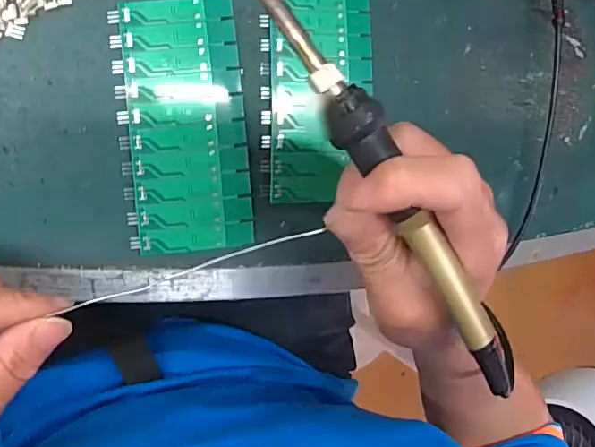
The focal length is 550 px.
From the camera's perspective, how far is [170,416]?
0.302 metres

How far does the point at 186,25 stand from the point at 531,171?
29.4 cm

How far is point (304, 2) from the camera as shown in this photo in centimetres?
30.8

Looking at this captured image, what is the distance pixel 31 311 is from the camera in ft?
0.649

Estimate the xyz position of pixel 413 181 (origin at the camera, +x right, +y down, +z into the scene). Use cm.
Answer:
(4.0, -1.3, 18.4)

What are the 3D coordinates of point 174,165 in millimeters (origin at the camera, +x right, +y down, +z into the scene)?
(-67, -31, 294)

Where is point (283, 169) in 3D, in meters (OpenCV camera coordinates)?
(-0.008, -0.031, 0.320)

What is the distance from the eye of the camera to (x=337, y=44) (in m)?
0.318

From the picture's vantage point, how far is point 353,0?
1.038 ft

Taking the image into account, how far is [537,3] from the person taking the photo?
0.396m

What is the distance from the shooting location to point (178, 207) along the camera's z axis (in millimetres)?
297

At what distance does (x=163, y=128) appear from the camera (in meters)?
0.288

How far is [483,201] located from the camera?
7.52 inches

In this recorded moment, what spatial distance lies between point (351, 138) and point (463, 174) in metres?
0.043
